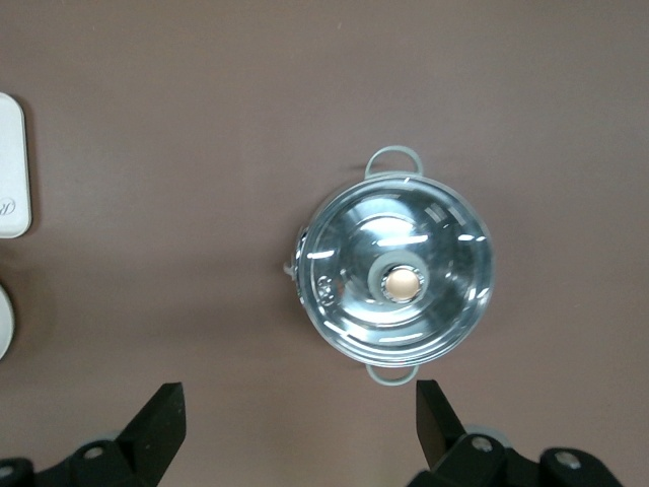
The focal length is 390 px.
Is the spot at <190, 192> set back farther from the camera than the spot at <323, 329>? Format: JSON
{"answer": true}
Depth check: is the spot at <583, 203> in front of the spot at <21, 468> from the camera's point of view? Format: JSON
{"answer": false}
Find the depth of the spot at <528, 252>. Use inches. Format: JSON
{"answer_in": 24.0}
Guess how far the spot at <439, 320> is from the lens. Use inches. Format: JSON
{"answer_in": 21.4}
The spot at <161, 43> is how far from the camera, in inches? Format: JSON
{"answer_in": 22.9}
